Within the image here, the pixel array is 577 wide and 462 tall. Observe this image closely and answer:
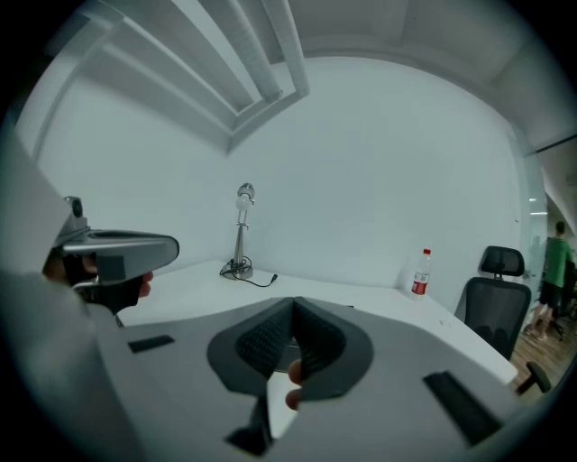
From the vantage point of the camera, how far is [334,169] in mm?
647

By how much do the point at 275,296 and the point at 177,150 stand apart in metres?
0.829

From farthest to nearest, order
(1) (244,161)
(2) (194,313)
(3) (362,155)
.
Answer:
1. (1) (244,161)
2. (3) (362,155)
3. (2) (194,313)

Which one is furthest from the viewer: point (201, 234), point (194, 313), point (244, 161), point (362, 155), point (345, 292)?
point (244, 161)

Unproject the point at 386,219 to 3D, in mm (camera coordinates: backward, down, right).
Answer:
(-582, -47, 462)

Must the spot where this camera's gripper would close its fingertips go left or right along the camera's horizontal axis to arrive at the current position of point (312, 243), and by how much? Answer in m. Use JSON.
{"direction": "right", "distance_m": 0.116}

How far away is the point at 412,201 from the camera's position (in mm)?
541

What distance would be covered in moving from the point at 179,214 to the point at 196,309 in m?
0.494

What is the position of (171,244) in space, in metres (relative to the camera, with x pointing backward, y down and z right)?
(-0.107, 0.014, -0.115)

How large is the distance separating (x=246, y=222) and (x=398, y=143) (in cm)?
97.1

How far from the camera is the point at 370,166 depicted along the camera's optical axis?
596mm

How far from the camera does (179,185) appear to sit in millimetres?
562

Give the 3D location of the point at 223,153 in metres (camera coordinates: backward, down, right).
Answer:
(-0.801, -0.513, -0.459)

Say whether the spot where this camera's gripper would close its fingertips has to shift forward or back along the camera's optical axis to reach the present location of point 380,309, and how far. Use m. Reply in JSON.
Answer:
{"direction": "forward", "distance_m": 0.303}

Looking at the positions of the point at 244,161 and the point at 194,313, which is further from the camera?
the point at 244,161

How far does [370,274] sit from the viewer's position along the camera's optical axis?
0.605 m

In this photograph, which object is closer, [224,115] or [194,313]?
[194,313]

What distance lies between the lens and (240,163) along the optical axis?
2.629ft

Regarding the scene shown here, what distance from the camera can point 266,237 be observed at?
0.752 m

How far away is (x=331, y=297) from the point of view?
1.662 feet

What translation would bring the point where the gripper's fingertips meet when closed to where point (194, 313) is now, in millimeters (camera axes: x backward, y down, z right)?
(-209, 196, -278)

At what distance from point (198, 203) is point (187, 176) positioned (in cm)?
16.4

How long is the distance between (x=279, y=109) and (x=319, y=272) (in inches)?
40.67

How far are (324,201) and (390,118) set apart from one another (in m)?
0.654

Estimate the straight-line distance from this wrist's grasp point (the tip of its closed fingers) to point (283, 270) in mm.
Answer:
643

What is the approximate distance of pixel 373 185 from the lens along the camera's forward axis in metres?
0.595
